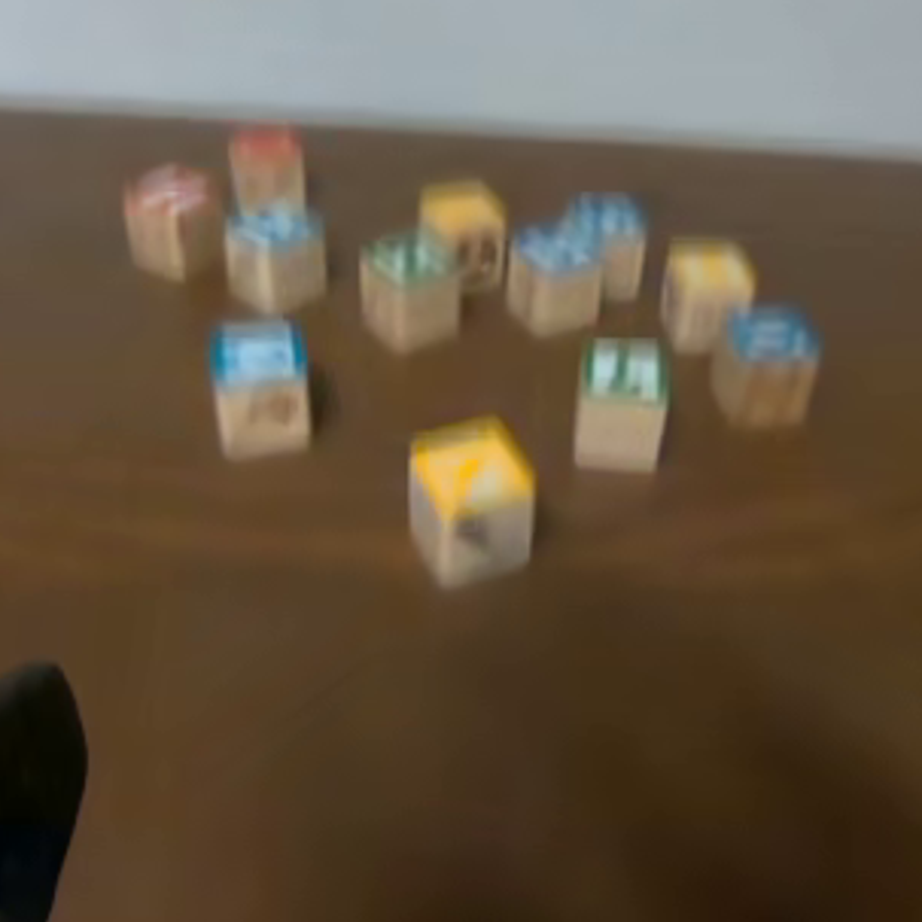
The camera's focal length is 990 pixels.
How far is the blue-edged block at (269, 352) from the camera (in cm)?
32.6
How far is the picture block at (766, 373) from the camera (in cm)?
37.4
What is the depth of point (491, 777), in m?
0.25
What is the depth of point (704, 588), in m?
0.31
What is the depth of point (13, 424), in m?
0.34
